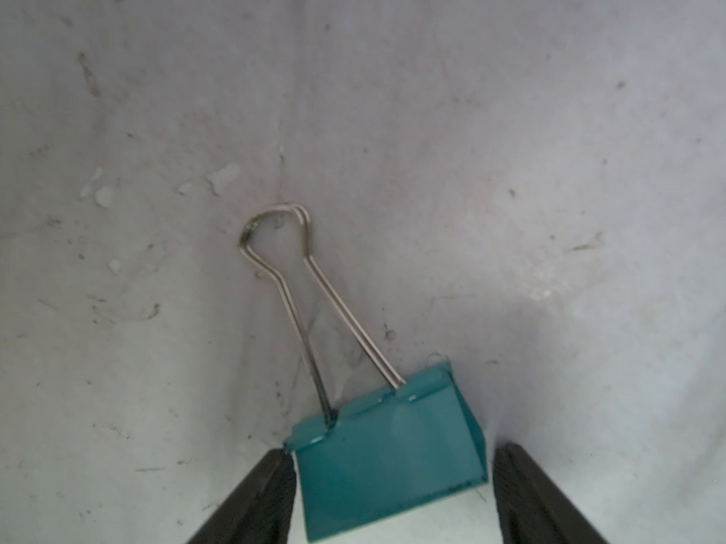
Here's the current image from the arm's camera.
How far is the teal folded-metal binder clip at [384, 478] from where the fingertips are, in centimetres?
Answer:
1.1 centimeters
